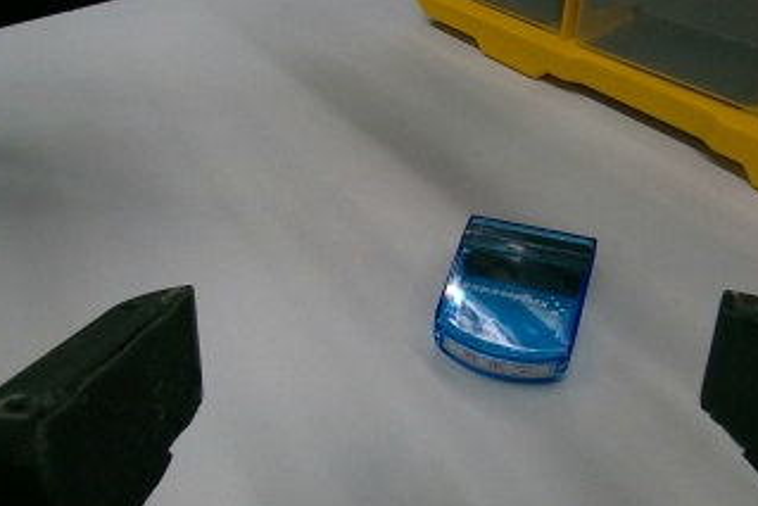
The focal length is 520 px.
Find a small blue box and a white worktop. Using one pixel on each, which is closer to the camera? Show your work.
Small blue box: at (514, 300), depth ≈ 17.8 cm
White worktop: at (193, 157), depth ≈ 29.3 cm
Compare the depths: 17.8 < 29.3
Closer to the camera: small blue box
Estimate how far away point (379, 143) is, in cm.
28.7
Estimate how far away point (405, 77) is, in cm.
33.9
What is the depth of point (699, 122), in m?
0.247
